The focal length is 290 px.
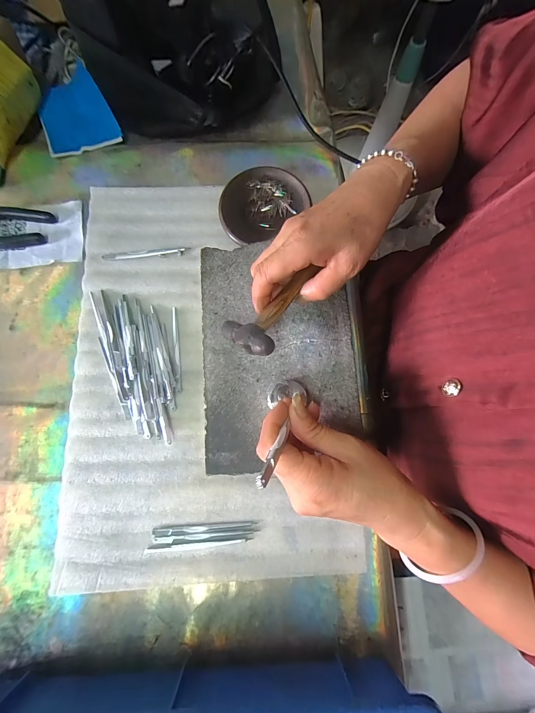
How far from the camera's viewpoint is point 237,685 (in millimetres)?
253

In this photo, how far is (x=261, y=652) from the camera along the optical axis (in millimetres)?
289

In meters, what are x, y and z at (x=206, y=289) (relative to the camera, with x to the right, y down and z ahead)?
(-0.063, -0.069, 0.298)

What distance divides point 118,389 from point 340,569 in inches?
12.19

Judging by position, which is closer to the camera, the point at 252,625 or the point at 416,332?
the point at 416,332

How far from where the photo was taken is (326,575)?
0.999ft

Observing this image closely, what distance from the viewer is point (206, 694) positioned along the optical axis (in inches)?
9.48

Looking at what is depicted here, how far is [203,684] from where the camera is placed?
252 millimetres

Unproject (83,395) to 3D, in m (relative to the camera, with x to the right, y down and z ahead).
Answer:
(-0.209, 0.044, 0.327)

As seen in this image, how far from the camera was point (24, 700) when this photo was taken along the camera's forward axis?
0.241 meters

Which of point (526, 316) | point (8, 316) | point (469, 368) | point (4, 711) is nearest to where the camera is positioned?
point (526, 316)

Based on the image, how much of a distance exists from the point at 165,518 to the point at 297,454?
0.200 m

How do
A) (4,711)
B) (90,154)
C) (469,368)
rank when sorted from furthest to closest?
(90,154) > (4,711) > (469,368)

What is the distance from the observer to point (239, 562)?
0.302m

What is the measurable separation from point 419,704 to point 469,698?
0.516 metres

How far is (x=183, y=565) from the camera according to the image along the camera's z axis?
29.8cm

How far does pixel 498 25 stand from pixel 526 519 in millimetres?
392

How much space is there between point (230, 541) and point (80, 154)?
1.707 ft

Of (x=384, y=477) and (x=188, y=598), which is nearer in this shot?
(x=384, y=477)

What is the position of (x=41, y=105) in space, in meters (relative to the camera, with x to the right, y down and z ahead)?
(-0.323, -0.359, 0.412)

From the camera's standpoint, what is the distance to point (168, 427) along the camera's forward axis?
0.317 metres

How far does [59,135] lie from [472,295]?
1.816 feet

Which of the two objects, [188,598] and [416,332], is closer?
[416,332]
